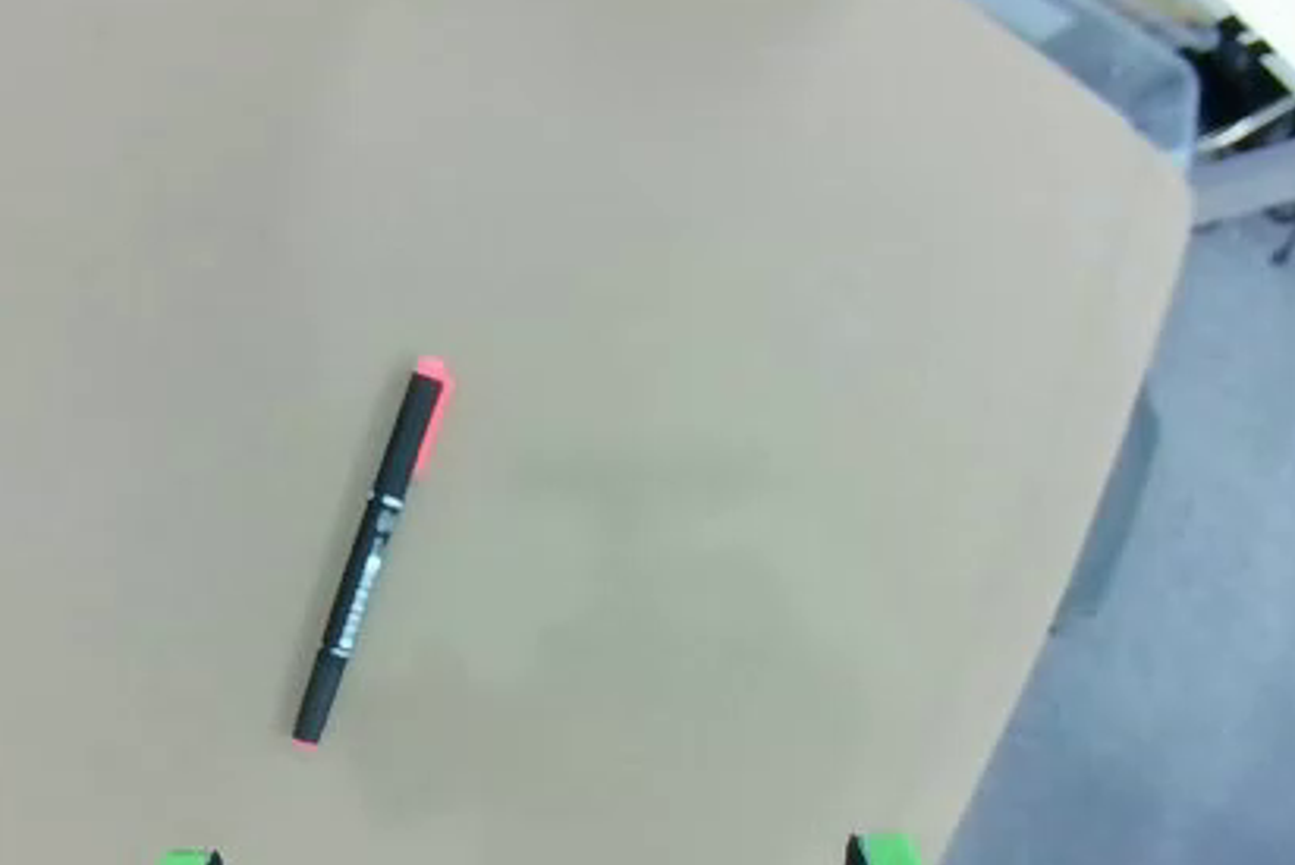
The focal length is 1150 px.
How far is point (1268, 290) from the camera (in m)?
1.533
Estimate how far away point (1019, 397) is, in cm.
41.9
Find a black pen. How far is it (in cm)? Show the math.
Location: (416, 423)
Edge pixels: (299, 743), (439, 362)
Apparent span = √((439 − 299)² + (743 − 362)²) = 406 px
True span ≈ 13.3 cm
Distance from the camera = focal length × true span / apparent span = 1150 × 13.3 / 406 = 37.7 cm
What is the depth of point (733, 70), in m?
0.390
